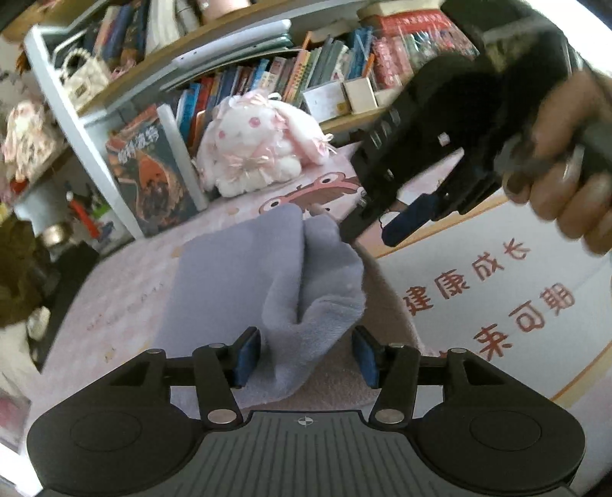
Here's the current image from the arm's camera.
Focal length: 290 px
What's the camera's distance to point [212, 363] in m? 0.085
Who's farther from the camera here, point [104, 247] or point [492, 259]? point [104, 247]
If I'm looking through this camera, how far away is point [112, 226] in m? 0.604
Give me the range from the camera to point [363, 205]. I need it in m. 0.156
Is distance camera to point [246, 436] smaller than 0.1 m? Yes
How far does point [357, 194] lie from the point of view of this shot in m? 0.364
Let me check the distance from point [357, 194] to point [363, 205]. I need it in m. 0.219
